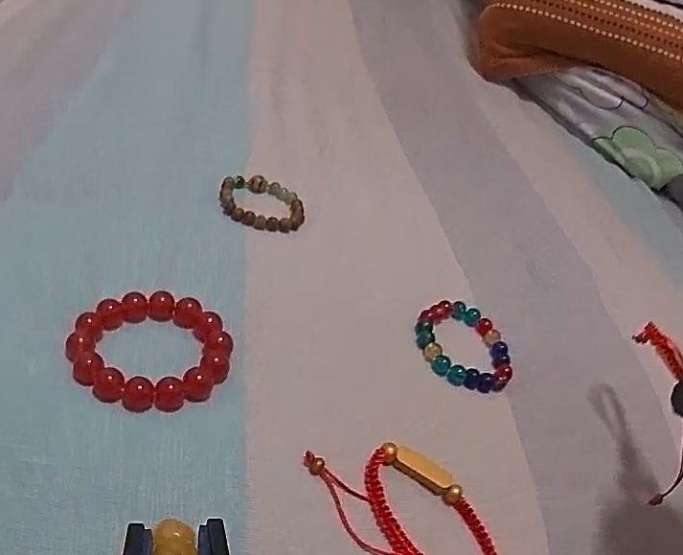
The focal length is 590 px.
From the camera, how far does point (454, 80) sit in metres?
0.794

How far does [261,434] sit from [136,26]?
57.7cm

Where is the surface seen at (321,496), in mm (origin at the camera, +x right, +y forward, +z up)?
(-6, 232, -89)

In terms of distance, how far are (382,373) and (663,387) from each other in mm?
247

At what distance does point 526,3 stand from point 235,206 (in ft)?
2.080

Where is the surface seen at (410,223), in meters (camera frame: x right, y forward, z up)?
(0.052, 0.436, 0.040)

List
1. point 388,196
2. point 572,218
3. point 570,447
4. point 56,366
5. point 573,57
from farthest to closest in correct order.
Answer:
point 573,57
point 572,218
point 388,196
point 570,447
point 56,366

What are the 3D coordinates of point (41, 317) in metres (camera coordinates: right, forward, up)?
(-0.142, 0.255, -0.016)

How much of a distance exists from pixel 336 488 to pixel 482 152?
0.466m

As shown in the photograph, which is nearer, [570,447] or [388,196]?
[570,447]

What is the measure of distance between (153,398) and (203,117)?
307 millimetres

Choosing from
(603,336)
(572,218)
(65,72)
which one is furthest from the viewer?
(572,218)

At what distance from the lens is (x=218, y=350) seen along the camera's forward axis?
0.267m

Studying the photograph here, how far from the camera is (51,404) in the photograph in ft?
0.726

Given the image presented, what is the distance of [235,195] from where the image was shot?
1.283 ft

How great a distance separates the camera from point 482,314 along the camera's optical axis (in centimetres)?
37.3

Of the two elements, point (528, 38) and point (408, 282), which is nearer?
point (408, 282)

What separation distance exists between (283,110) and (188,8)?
31.3cm

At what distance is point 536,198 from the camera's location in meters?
0.571

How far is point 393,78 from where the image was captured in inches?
27.91

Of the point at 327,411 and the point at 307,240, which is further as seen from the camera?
the point at 307,240

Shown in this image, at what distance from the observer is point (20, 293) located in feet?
0.863

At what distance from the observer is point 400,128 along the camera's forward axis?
1.928 feet
